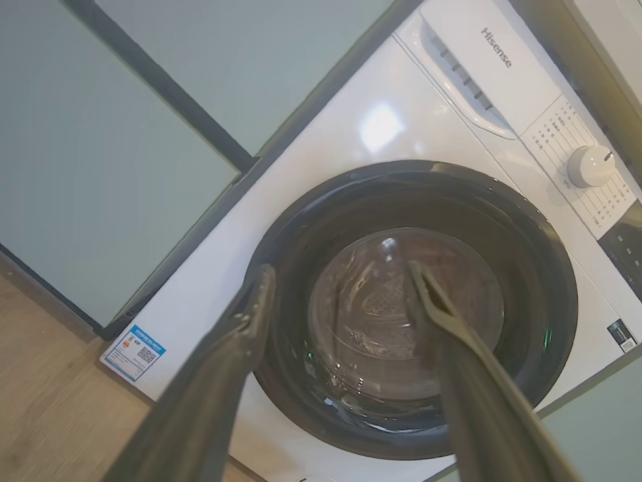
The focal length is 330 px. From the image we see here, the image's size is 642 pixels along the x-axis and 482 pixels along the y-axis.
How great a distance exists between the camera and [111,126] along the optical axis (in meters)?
0.460

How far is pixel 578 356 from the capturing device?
490 millimetres

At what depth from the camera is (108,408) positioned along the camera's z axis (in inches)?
23.07

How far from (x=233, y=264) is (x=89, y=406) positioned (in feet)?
1.186

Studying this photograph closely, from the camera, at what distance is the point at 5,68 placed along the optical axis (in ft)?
1.479

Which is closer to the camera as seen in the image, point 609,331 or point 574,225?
point 574,225

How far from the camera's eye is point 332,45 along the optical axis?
15.31 inches

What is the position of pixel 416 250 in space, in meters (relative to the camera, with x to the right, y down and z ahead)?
(0.138, 0.014, 0.465)

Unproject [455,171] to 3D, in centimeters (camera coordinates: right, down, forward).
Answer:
(16.4, -8.5, 38.7)

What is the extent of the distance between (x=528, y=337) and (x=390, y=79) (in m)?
0.414

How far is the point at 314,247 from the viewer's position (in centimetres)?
45.4

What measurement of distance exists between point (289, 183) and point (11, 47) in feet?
1.375

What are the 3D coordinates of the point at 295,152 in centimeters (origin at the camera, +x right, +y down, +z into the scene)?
(-3.3, -11.7, 43.4)

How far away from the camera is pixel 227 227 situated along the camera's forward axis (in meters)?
0.482

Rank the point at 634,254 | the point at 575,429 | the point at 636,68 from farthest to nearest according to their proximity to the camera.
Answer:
the point at 575,429, the point at 634,254, the point at 636,68

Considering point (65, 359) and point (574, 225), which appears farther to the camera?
point (65, 359)

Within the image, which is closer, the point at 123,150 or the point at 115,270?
the point at 123,150

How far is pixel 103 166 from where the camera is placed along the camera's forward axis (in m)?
0.482

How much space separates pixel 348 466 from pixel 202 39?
2.395ft

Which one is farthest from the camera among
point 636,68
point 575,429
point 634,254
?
point 575,429

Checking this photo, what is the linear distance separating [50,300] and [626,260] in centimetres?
98.7

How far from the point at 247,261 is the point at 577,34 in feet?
1.751

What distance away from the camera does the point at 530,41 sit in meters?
0.383
